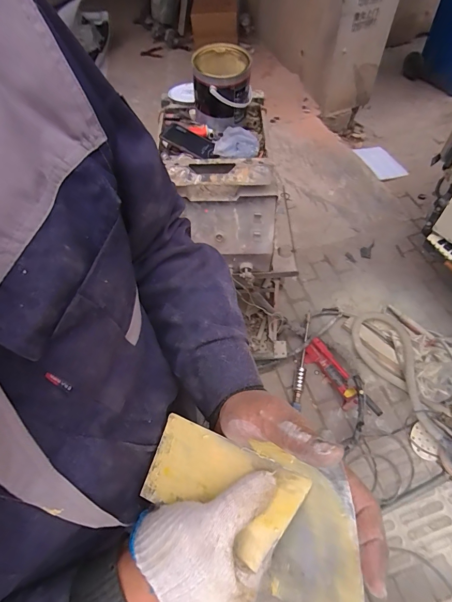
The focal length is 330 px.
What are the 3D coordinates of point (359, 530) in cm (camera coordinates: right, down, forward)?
(9.3, 16.0, 23.1)

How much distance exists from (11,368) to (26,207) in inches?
3.69

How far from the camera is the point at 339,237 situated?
6.157ft

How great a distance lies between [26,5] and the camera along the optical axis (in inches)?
7.54

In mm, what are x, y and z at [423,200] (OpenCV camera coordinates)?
(1182, -603, 1990)

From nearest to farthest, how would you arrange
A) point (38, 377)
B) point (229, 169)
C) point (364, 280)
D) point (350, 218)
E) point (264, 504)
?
point (38, 377) < point (264, 504) < point (229, 169) < point (364, 280) < point (350, 218)

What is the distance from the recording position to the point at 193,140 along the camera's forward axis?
0.949m

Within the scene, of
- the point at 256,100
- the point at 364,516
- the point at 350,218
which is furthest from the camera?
the point at 350,218

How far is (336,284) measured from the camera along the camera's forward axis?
5.640ft

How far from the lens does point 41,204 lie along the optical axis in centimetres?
19.6

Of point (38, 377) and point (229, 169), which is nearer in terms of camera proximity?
point (38, 377)

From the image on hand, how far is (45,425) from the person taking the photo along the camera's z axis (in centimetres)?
22.3

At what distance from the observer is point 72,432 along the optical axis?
24.2 centimetres

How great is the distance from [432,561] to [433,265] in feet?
4.272

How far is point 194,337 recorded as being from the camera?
1.092 feet

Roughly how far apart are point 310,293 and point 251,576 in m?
1.541

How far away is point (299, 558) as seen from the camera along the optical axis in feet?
0.846

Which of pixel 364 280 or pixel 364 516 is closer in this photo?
pixel 364 516

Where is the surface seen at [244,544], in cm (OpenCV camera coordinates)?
(1.4, 18.7, 25.5)

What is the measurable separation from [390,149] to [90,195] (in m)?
2.594

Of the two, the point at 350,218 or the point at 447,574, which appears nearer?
the point at 447,574

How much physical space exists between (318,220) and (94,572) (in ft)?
6.293

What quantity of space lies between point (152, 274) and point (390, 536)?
4.451ft
